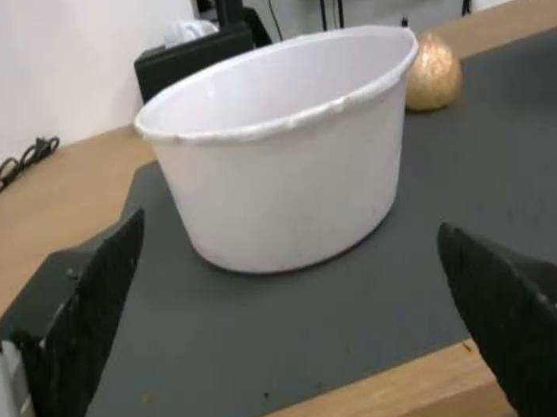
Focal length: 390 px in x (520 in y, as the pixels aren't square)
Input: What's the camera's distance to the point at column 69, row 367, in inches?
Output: 3.2
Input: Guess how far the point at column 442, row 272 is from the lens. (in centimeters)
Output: 24.5
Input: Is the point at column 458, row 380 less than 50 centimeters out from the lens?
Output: Yes
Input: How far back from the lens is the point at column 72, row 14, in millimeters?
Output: 694
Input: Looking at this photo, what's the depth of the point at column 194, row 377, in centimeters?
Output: 22.2
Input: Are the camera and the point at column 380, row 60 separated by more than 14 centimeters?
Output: Yes
